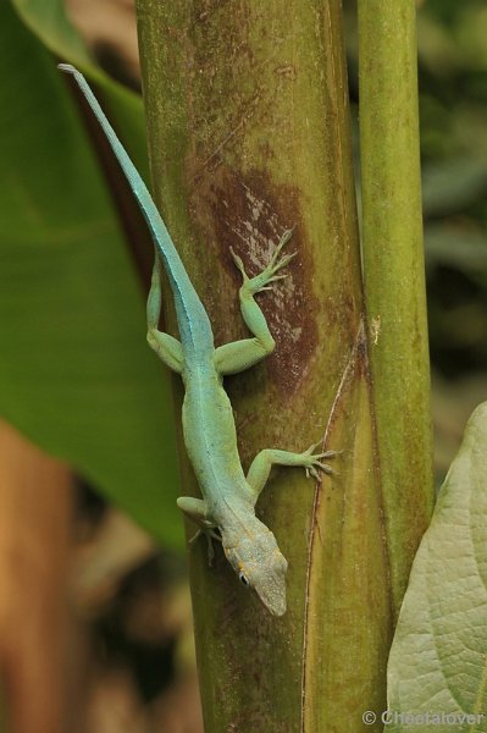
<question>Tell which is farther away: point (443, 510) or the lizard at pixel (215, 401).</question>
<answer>The lizard at pixel (215, 401).</answer>
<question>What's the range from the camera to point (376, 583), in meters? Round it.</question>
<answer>0.32 meters.</answer>
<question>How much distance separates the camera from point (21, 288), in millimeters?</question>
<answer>464 millimeters.</answer>
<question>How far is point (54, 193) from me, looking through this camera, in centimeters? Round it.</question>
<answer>46 centimeters.</answer>
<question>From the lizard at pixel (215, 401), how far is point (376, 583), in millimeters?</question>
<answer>110 millimeters.</answer>
